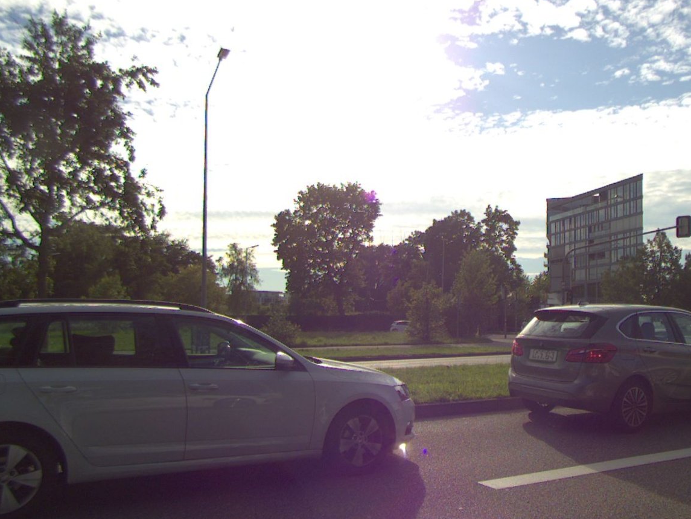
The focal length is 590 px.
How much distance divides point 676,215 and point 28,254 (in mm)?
27010

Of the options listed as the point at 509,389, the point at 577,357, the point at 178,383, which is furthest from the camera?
the point at 509,389

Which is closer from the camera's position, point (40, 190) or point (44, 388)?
point (44, 388)

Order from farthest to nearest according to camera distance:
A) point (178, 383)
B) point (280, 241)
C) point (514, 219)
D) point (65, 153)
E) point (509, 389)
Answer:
point (280, 241) > point (514, 219) > point (65, 153) > point (509, 389) > point (178, 383)

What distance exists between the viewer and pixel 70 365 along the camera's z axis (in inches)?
171

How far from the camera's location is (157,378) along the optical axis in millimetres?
4526

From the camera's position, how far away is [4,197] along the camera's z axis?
20.7m

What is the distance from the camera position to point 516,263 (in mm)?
71701

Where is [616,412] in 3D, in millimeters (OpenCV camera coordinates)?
(3289, 1772, 6846)

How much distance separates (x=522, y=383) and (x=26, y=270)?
20815 millimetres

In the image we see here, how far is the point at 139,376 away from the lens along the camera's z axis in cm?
450

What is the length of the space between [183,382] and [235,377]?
1.32ft

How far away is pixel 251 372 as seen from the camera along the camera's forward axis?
4.87m

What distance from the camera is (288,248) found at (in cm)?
8119

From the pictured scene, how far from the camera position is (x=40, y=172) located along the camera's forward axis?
22357 mm

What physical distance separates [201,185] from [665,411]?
725 inches

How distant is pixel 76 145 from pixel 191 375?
54.7 feet

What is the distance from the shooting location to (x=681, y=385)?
7308 millimetres

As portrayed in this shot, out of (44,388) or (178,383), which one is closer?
(44,388)

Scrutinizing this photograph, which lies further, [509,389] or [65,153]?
[65,153]

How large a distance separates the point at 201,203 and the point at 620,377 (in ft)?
59.8

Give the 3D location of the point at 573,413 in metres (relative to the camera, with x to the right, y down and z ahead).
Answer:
(3.18, 2.06, 7.93)

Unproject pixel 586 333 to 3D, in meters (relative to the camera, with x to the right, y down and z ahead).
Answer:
(2.98, 0.87, 7.04)
